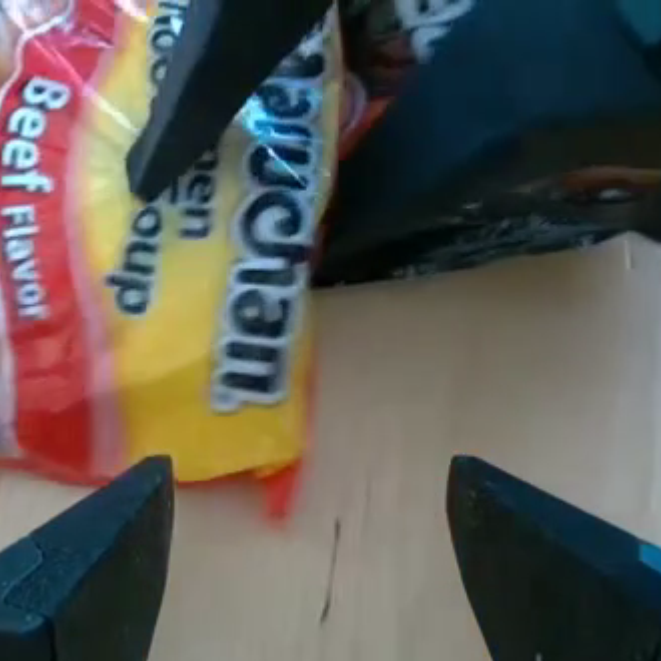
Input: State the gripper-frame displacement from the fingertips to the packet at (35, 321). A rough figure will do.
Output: Left by 51 millimeters, then up by 21 millimeters, then forward by 23 millimeters
